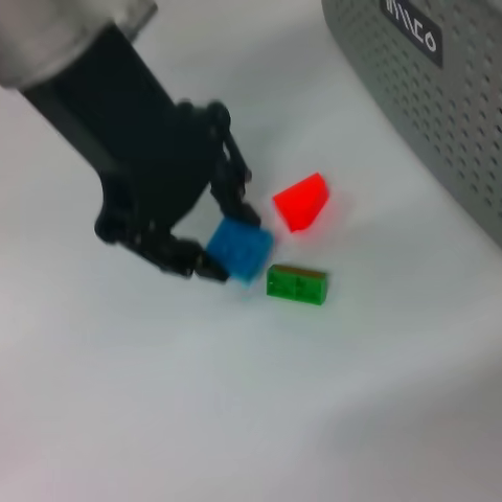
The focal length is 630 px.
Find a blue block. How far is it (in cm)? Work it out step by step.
Pixel: (242, 250)
Endpoints: (214, 234), (266, 262)
Apparent size = √((266 - 214)² + (262 - 234)²) = 59 px
Real size ≈ 3.3 cm
Depth = focal length · real size / apparent size = 630 · 3.3 / 59 = 35.2 cm
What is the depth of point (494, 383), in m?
0.300
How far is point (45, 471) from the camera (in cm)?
33.3
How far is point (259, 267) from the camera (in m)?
0.355
